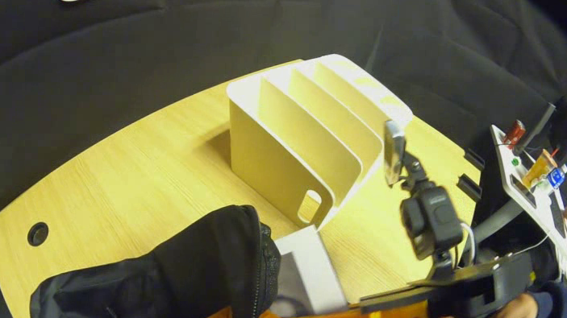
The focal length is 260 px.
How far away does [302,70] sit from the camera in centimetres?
51.0

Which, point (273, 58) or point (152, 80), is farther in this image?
point (273, 58)

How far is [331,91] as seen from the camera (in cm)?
54.6

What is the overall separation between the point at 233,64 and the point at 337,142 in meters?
0.439

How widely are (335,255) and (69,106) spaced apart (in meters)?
0.596

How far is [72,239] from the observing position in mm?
333

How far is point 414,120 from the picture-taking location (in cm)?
79.0

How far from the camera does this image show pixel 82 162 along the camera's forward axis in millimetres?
458

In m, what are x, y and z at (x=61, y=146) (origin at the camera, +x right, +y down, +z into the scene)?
(-0.469, -0.061, 0.408)

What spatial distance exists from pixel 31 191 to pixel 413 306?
0.707 metres

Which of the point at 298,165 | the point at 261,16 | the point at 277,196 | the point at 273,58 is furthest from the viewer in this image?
the point at 273,58

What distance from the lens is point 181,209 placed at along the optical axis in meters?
0.427

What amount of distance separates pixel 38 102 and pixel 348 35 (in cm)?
85.9

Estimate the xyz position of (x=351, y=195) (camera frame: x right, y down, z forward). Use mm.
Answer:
(124, 70, 454)

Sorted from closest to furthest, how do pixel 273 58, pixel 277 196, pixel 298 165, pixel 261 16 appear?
pixel 298 165, pixel 277 196, pixel 261 16, pixel 273 58

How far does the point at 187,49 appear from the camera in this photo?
1.652 ft

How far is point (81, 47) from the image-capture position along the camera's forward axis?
0.299m

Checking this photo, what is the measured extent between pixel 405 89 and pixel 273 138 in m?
0.998

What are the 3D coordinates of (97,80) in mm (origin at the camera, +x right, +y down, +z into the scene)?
(-338, -194, 381)

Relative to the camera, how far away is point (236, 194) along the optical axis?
47.3cm

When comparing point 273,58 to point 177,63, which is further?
point 273,58

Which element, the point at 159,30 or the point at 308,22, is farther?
the point at 308,22

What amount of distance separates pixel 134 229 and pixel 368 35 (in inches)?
36.83
